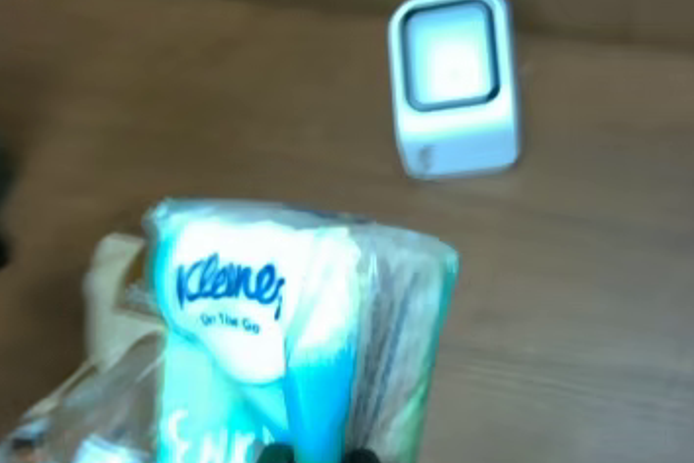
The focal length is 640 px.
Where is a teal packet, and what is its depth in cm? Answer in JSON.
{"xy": [298, 295], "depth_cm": 9.2}
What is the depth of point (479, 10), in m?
0.477
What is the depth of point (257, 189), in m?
0.580
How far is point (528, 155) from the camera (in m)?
0.514
